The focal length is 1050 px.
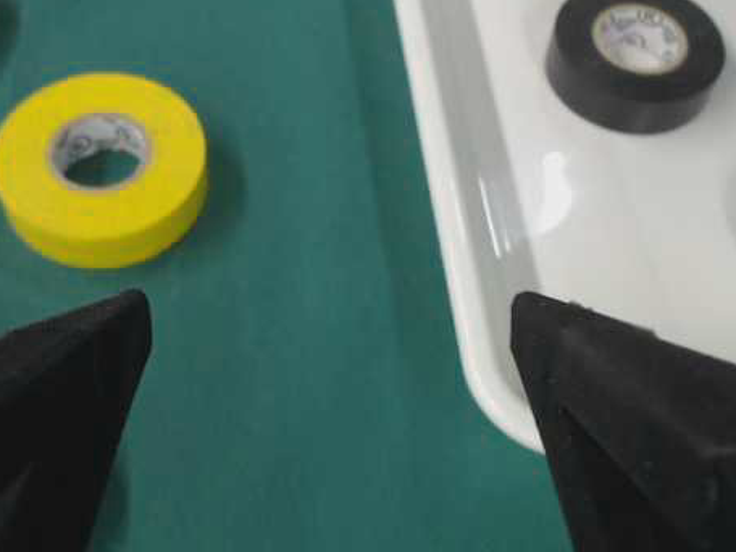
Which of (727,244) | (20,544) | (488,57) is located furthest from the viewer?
(488,57)

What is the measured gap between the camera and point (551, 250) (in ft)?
1.241

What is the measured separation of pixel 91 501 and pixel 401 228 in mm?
256

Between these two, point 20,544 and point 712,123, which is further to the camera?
point 712,123

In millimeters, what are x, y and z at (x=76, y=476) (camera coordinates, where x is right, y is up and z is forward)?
(-36, -25, 129)

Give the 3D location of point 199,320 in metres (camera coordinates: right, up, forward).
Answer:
(-0.057, -0.015, 0.352)

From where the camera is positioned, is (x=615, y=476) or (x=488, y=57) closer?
(x=615, y=476)

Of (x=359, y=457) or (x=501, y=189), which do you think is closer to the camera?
(x=359, y=457)

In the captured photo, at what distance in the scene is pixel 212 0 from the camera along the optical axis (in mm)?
432

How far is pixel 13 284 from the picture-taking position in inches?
13.94

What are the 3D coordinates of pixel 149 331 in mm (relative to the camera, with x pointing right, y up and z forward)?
(-32, -8, 154)

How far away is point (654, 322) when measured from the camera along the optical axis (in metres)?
0.366

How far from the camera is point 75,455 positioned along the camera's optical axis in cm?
13.0

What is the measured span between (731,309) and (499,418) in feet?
0.402

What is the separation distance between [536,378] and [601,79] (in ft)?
0.912

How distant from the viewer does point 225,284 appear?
361 mm

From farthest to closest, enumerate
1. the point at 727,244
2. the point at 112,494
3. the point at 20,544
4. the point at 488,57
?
1. the point at 488,57
2. the point at 727,244
3. the point at 112,494
4. the point at 20,544

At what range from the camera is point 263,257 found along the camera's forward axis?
368 millimetres

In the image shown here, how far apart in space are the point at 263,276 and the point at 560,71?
14.4 cm

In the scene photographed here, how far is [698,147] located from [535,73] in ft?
0.229

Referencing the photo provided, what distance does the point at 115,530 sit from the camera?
1.025 ft

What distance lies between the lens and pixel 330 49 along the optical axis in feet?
1.387

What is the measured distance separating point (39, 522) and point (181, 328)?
0.229 metres
